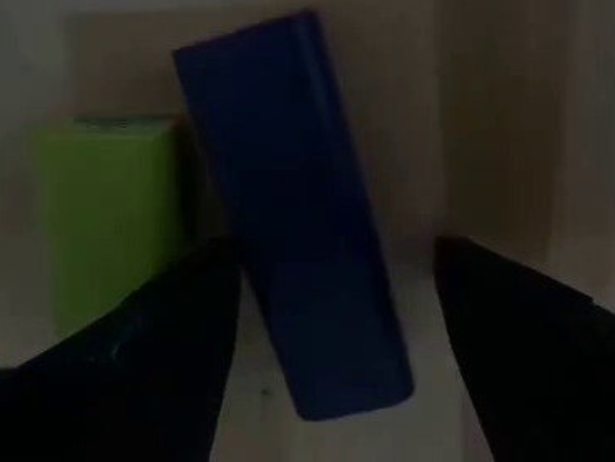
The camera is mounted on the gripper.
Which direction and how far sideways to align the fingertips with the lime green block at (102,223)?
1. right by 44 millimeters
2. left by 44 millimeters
2
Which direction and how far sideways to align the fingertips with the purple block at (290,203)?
Left by 11 millimeters.
